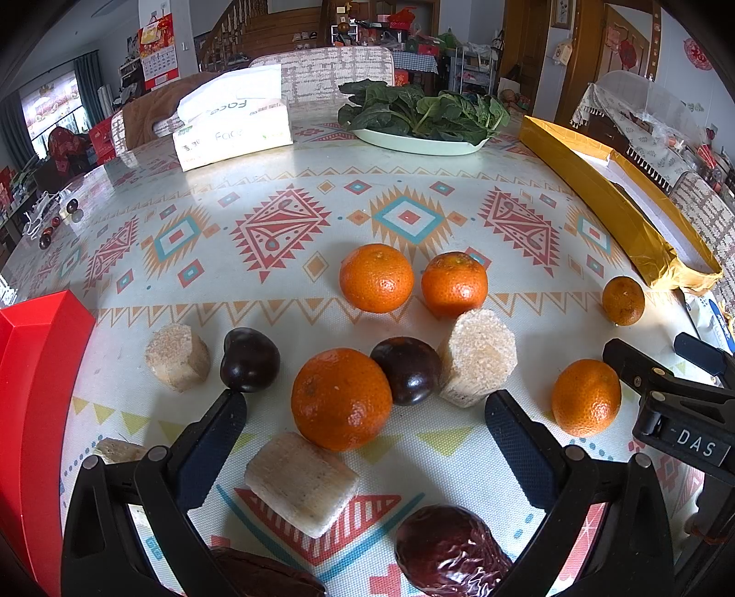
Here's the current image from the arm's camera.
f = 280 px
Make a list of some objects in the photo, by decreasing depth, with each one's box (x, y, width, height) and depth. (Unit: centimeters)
red box: [394, 69, 16, 17]; 146.8 cm
green leafy vegetable: [338, 79, 171, 66]; 24.3 cm
sugarcane piece: [145, 324, 66, 68]; 10.4 cm
dark brown chestnut: [220, 327, 60, 66]; 10.2 cm
sugarcane piece: [437, 309, 80, 99]; 10.0 cm
dark brown chestnut: [370, 337, 71, 69]; 9.9 cm
sugarcane piece: [245, 433, 114, 105]; 7.1 cm

